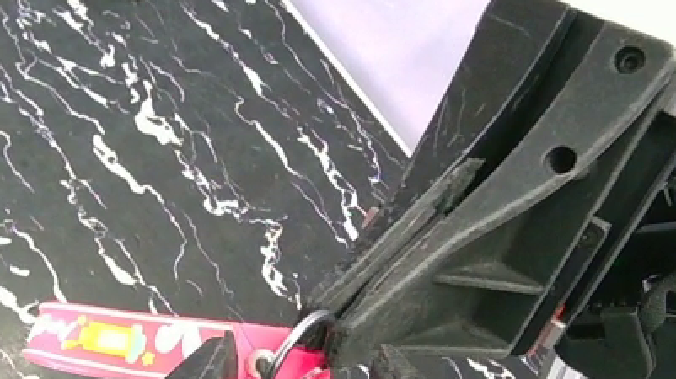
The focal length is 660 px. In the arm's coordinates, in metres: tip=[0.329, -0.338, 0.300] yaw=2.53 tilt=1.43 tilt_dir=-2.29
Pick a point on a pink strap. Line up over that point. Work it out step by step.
Pink strap: at (86, 341)
Going straight down, the gripper lands at: (271, 373)
Error right in the image ≈ -0.029 m
Error up in the image ≈ 0.022 m
Image right, in the arm's axes = (cos(yaw), sin(yaw)) = (cos(2.53), sin(2.53)) = (-0.819, 0.574)
Image up, in the arm's axes = (-sin(yaw), cos(yaw)) = (-0.574, -0.819)
Move = error right × image right + error up × image up = -0.029 × (-0.819, 0.574) + 0.022 × (-0.574, -0.819) = (0.011, -0.035) m
New position = tip + move = (0.329, -0.338) + (0.011, -0.035) = (0.340, -0.373) m
Distance to move = √(0.011² + (-0.035)²) = 0.037 m
Lined up to begin with (within 0.02 m)? 0.037 ≥ 0.02, so no
